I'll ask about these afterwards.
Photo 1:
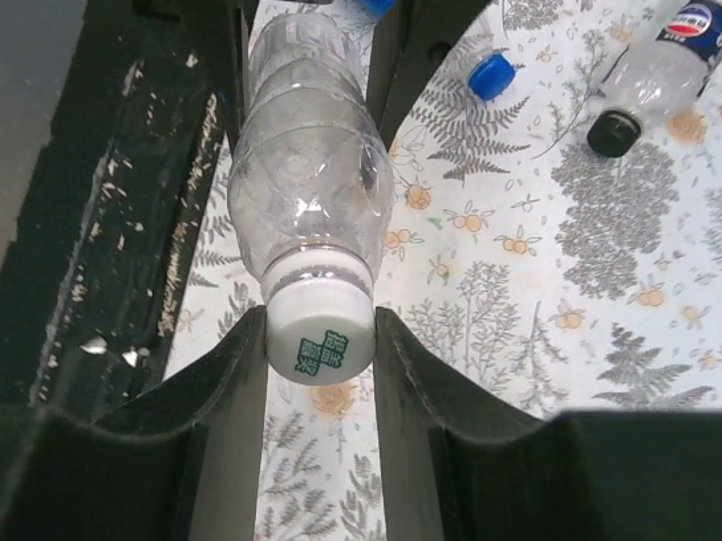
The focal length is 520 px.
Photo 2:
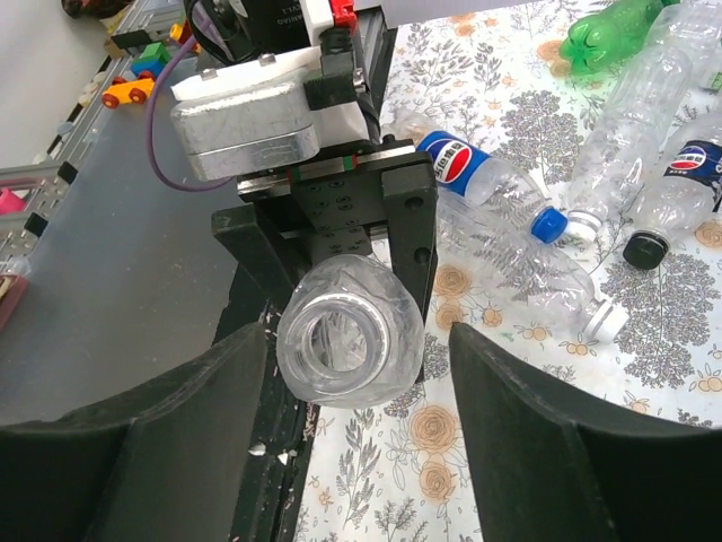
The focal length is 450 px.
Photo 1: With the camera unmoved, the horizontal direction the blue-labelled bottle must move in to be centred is left.
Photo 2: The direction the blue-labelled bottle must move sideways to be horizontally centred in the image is left.
